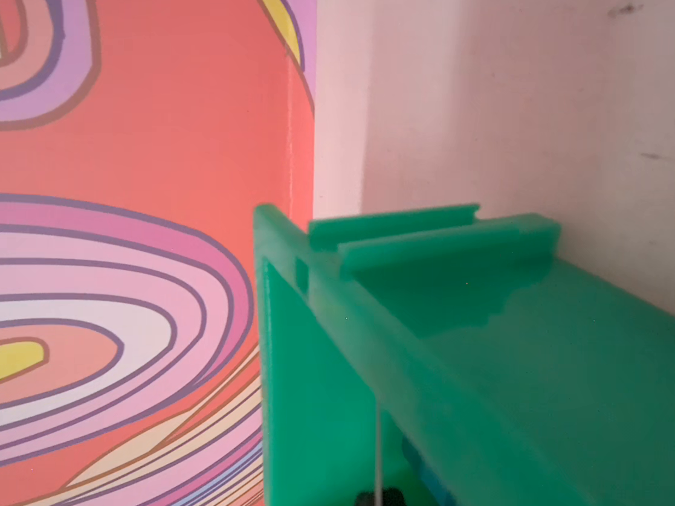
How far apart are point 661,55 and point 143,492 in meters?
0.442

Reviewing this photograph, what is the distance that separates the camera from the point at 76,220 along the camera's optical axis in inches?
10.70

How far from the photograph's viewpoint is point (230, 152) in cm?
29.0

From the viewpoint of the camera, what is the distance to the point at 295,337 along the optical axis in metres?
0.118

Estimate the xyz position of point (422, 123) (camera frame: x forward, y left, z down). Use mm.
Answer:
(165, -35, -48)

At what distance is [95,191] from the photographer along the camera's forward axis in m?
0.270

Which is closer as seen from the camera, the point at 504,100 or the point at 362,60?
the point at 504,100

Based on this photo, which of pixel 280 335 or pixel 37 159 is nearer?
pixel 280 335

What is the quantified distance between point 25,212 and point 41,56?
0.083 metres

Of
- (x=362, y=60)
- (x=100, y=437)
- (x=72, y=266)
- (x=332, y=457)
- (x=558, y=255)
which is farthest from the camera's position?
(x=100, y=437)

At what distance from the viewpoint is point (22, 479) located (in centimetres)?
32.2

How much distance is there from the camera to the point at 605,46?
3.81 inches

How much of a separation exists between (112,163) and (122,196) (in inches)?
0.76

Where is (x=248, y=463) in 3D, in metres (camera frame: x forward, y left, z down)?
(0.405, 0.086, 0.197)

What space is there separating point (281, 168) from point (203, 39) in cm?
8.6

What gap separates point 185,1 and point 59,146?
0.105 metres

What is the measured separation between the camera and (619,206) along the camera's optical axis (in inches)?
3.80

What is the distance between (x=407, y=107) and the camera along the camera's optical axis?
173 mm

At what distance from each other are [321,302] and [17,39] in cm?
24.5

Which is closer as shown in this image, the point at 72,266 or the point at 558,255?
the point at 558,255

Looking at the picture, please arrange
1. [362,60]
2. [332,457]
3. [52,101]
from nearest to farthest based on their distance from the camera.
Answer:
[332,457] → [362,60] → [52,101]

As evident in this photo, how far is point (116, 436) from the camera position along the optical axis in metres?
0.338

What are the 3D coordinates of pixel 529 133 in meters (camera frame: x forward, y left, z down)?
(0.119, -0.058, -0.034)
